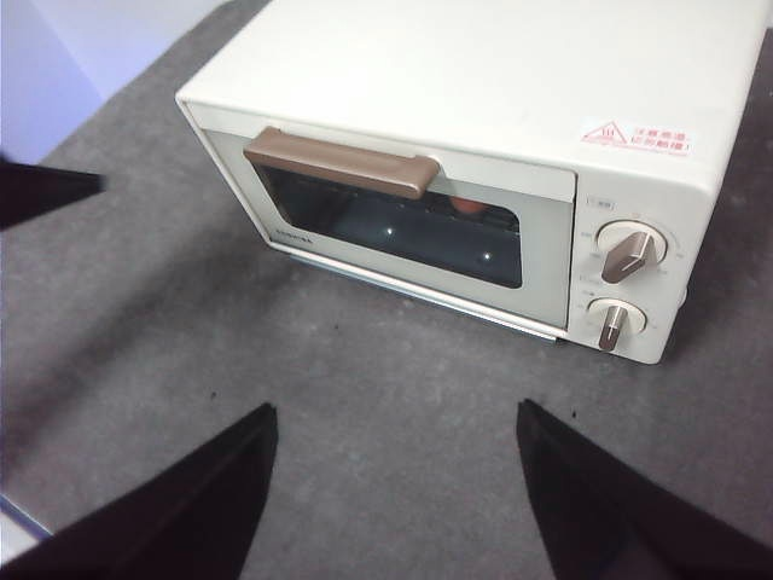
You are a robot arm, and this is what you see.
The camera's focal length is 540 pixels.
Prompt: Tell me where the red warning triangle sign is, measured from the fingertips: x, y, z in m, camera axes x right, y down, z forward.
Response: 0.108, -0.109, 0.159

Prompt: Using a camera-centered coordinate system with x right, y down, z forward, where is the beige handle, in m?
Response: -0.022, -0.073, 0.329

